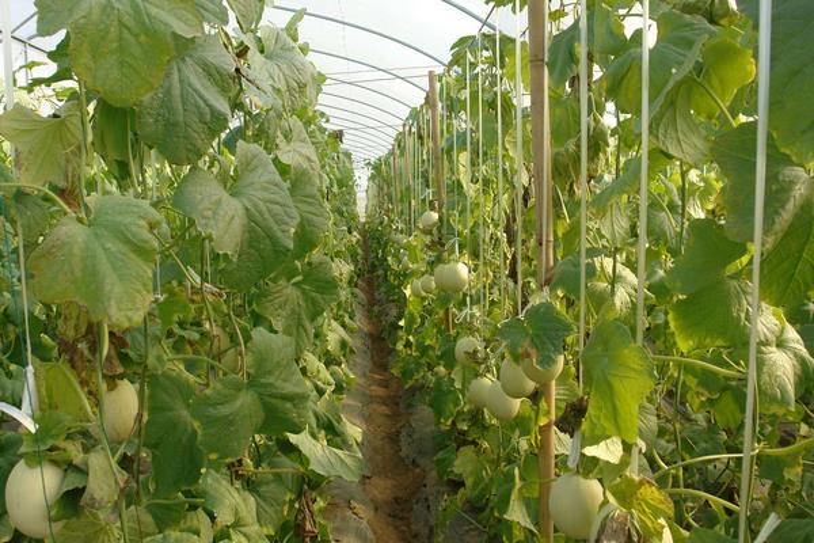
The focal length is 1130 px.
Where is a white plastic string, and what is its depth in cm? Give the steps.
Pixel: (501, 166)
Endpoints: (498, 8), (504, 312)
Apparent size = √((504 − 498)² + (312 − 8)²) = 304 px
True size ≈ 103.9 cm
Depth = focal length × true size ÷ apparent size = 1130 × 103.9 ÷ 304 = 386.2 cm
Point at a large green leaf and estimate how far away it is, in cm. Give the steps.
Pixel: (243, 215)
Endpoints: (238, 143), (269, 274)
Apparent size = √((269 − 238)² + (274 − 143)²) = 135 px
True size ≈ 28.8 cm
Depth = focal length × true size ÷ apparent size = 1130 × 28.8 ÷ 135 = 241.1 cm
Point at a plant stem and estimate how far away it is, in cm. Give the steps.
Pixel: (699, 365)
Endpoints: (651, 354), (744, 376)
Apparent size = √((744 − 651)² + (376 − 354)²) = 96 px
True size ≈ 20.0 cm
Depth = focal length × true size ÷ apparent size = 1130 × 20.0 ÷ 96 = 235.4 cm
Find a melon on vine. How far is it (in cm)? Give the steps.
Pixel: (575, 504)
Endpoints: (574, 538), (577, 474)
Apparent size = √((577 − 574)² + (538 − 474)²) = 64 px
True size ≈ 13.8 cm
Depth = focal length × true size ÷ apparent size = 1130 × 13.8 ÷ 64 = 243.7 cm
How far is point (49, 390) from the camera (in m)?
2.28
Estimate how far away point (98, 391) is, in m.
2.28
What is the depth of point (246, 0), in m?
2.45
